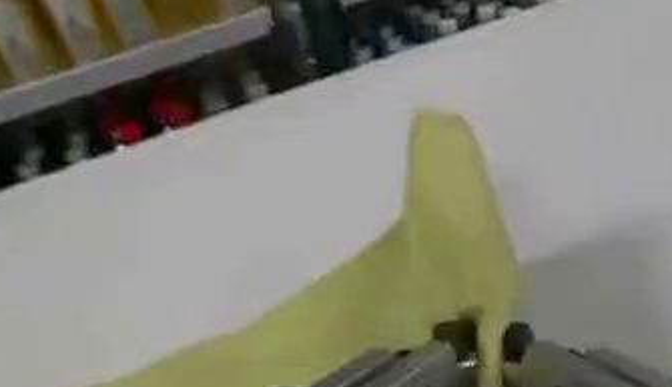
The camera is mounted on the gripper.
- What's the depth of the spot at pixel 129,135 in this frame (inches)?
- 42.1 in
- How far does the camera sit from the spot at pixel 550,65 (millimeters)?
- 504 mm
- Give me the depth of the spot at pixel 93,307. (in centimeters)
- 38.6 cm
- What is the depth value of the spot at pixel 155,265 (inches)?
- 15.9 in
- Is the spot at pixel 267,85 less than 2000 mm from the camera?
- yes
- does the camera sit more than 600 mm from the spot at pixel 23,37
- yes
